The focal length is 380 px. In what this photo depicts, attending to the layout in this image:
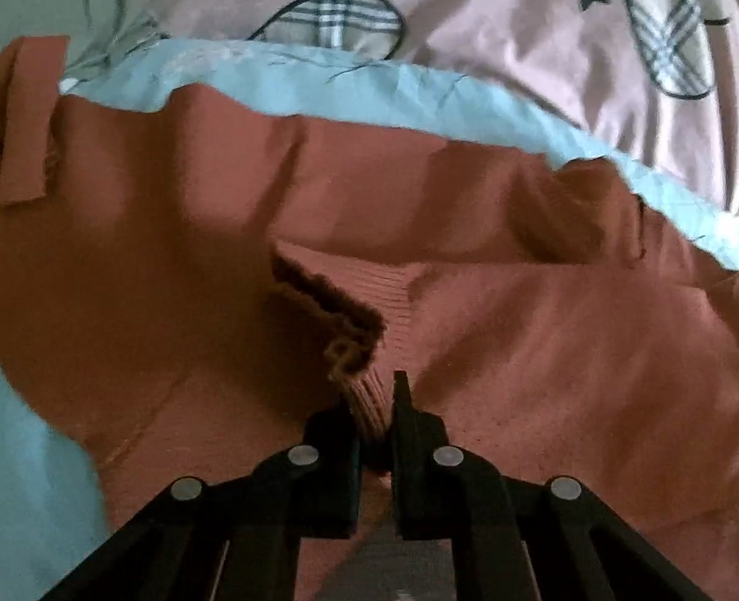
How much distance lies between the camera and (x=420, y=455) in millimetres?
80

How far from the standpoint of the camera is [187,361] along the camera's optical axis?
0.131 m

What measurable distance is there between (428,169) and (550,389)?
14.0 cm

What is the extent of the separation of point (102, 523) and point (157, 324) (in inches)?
3.25

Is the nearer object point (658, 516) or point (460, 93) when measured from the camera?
point (658, 516)

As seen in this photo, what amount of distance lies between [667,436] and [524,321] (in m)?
0.117

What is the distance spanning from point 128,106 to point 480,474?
11.57 inches

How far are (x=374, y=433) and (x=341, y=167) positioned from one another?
14.4cm

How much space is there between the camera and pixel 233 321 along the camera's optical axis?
0.468 feet

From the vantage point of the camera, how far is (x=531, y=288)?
7.18 inches

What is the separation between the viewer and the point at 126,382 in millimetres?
120

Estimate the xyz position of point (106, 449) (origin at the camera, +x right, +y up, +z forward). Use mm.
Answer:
(-93, -54, 105)

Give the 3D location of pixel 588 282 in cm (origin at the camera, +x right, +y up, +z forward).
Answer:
(12.3, 0.9, 19.0)

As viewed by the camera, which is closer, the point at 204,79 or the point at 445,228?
the point at 445,228

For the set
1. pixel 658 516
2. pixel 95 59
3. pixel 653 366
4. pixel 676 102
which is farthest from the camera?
pixel 676 102

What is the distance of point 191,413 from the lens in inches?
4.81

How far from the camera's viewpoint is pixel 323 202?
0.179m

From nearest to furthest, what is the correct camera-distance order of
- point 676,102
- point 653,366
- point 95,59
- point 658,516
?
point 658,516
point 653,366
point 95,59
point 676,102

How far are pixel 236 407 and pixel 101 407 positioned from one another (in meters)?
0.054

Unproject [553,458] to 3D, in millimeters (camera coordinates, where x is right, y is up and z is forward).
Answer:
(77, -67, 138)

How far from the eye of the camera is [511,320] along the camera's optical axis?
0.168 metres

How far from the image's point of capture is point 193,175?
0.501 feet
